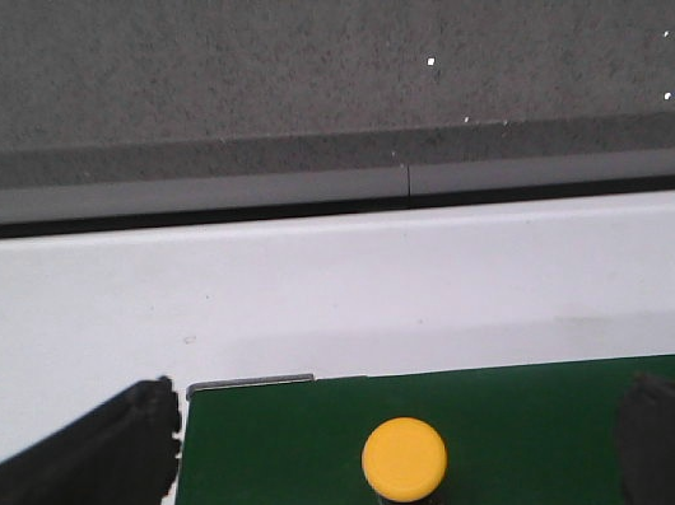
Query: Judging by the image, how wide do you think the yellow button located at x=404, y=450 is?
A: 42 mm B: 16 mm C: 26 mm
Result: A
